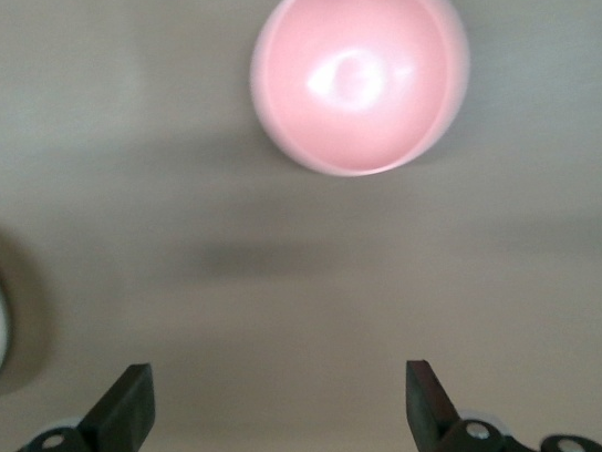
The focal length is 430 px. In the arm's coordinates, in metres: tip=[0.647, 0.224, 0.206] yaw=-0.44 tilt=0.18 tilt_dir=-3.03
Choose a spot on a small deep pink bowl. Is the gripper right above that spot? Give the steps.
Small deep pink bowl: at (360, 64)
Spot straight below the gripper: (333, 229)
Gap right in the picture: about 0.022 m
Gap up in the picture: about 0.134 m
Picture right, in the arm's axes = (cos(yaw), sin(yaw)) = (cos(-0.44), sin(-0.44)) = (0.905, -0.426)
Picture up, in the arm's axes = (-sin(yaw), cos(yaw)) = (0.426, 0.905)
Move = gap right * picture right + gap up * picture up = 0.022 * (0.905, -0.426) + 0.134 * (0.426, 0.905) = (0.077, 0.112) m
Target = tip + move = (0.647, 0.224) + (0.077, 0.112) = (0.724, 0.336) m
Distance to move = sqrt(0.077^2 + 0.112^2) = 0.136 m
Lined up (within 0.02 m)? 0.136 >= 0.02, so no
